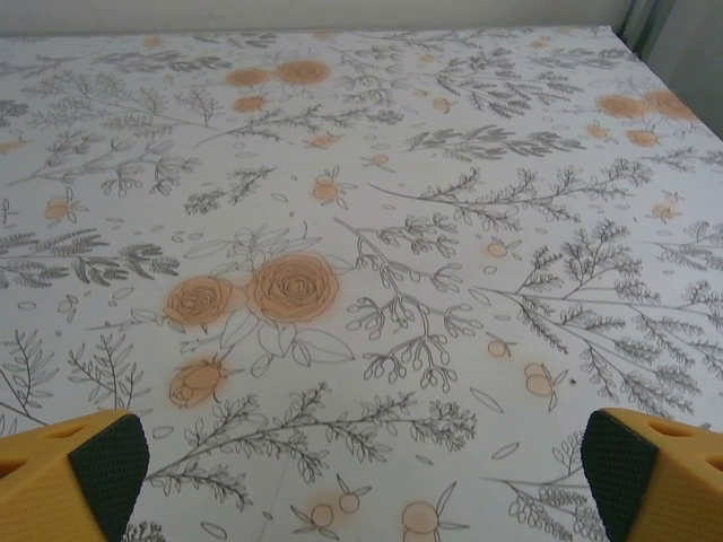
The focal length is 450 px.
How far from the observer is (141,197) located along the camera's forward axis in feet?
0.777

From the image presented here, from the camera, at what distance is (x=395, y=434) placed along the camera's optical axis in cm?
15.6

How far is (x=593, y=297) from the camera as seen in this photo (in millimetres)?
195

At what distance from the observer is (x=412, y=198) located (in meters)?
0.237

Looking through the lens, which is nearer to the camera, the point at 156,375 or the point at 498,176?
the point at 156,375

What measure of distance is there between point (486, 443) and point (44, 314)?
7.31 inches

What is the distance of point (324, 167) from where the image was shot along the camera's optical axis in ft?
0.834

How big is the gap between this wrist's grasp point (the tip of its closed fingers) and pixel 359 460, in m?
0.064

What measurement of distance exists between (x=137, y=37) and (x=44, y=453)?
39.5cm

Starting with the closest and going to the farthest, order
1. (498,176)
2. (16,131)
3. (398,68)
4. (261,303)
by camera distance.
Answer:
(261,303) < (498,176) < (16,131) < (398,68)

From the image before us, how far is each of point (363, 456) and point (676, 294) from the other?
156 mm

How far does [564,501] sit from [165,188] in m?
0.232

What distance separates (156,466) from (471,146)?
0.230m

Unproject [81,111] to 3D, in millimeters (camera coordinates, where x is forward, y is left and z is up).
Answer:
(292, 186, 105)

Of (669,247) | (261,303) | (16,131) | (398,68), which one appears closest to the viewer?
(261,303)

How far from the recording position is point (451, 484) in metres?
0.145

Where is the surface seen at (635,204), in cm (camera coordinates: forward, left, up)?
(23.6, -14.6, 3.5)

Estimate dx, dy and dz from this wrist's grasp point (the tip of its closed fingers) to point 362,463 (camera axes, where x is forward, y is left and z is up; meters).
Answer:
(0.055, 0.001, -0.031)

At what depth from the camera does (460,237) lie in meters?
0.218

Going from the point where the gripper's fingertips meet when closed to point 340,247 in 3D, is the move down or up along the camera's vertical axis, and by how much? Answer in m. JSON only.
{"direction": "up", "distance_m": 0.045}

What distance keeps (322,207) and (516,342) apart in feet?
0.382

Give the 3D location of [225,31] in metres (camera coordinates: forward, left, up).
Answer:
(0.435, 0.135, 0.236)

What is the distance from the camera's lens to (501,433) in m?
0.156

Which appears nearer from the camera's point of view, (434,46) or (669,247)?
(669,247)

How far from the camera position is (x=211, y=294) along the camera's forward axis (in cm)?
19.5

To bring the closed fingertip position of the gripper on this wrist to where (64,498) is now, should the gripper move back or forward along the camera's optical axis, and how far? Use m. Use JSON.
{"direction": "back", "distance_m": 0.023}

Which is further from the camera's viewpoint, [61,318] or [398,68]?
[398,68]
